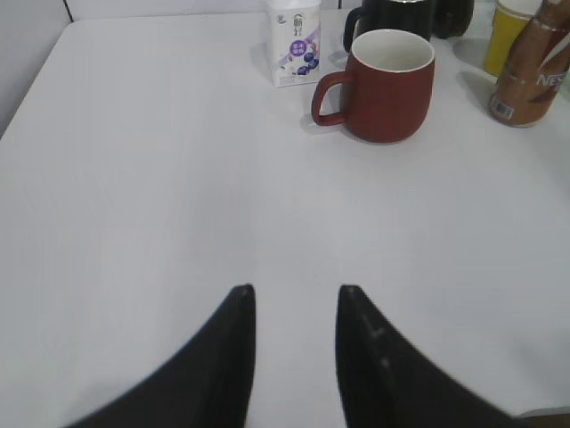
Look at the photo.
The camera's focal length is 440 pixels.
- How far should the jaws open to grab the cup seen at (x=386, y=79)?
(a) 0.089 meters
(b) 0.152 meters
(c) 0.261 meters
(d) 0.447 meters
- (a) 0.089 meters
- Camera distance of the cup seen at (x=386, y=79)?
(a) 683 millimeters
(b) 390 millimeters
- (b) 390 millimeters
